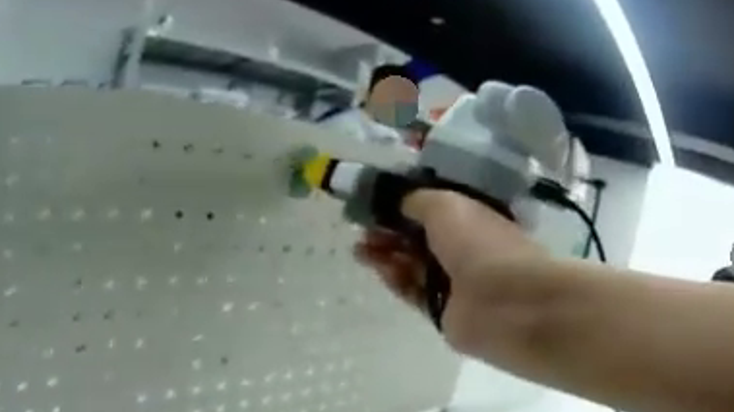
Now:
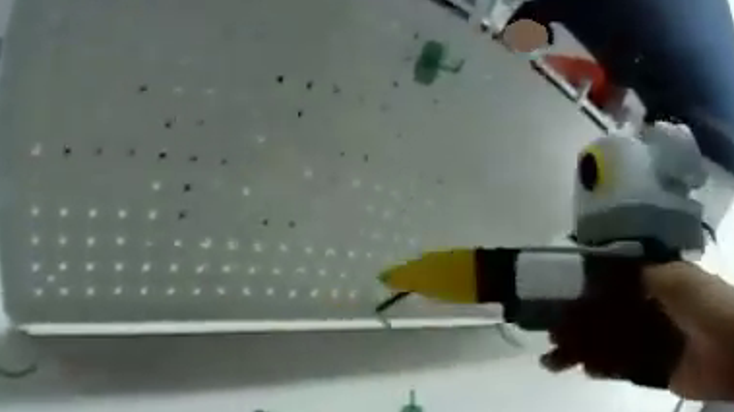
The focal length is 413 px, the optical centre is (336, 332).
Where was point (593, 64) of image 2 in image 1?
hidden
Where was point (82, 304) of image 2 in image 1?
out of view
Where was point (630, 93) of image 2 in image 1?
hidden
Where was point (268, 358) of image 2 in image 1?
out of view
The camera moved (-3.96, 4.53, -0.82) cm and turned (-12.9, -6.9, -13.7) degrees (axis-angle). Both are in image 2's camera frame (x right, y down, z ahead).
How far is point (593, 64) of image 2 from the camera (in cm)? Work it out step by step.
In image 1: hidden, so can't triangulate
Depth by eye ~ 303.3 cm
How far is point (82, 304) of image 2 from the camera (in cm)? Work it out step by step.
In image 1: out of view, so can't triangulate
Depth by eye ~ 32.6 cm
